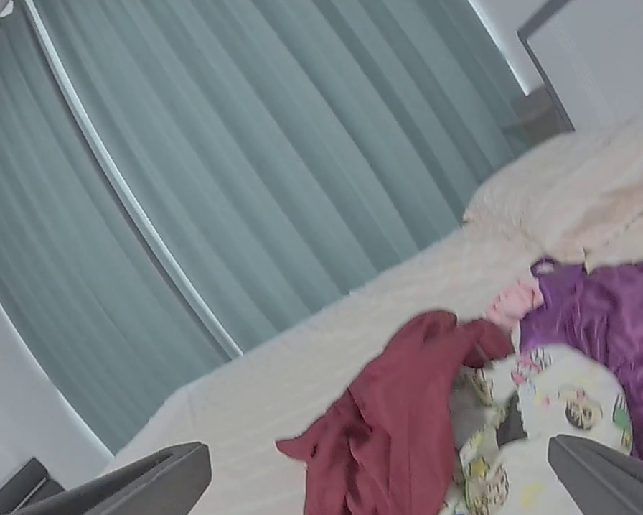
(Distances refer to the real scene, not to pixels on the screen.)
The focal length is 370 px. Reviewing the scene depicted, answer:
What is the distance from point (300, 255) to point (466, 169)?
2.705ft

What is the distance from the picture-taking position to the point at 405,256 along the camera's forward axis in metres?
1.600

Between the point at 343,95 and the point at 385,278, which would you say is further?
the point at 343,95

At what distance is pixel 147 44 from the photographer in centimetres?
155.8

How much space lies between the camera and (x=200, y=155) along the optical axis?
5.432 feet

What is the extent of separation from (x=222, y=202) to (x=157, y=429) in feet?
3.281

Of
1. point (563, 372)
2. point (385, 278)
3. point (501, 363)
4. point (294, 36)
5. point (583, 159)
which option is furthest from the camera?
point (294, 36)

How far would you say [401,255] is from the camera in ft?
5.270

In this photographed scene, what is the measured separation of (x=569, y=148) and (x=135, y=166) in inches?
71.69

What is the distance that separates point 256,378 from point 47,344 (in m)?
2.050

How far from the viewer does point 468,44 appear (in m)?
1.315

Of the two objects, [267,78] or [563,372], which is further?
[267,78]

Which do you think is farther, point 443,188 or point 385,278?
point 443,188

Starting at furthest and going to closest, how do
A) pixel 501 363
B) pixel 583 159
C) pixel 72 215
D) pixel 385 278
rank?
1. pixel 72 215
2. pixel 385 278
3. pixel 583 159
4. pixel 501 363

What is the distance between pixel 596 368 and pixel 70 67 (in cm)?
238.6

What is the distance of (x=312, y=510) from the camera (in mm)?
401

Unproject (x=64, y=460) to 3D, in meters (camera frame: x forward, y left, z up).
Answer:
(2.116, 1.808, -1.363)

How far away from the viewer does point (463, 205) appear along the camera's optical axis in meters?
1.497

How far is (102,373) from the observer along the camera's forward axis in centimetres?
220.8

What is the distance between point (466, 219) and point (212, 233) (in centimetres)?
115.3

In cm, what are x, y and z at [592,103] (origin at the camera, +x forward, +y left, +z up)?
(81.2, -73.1, 42.9)

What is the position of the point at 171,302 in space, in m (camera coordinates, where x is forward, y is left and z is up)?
(1.919, 0.796, -0.236)

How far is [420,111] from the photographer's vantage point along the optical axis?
4.681 ft
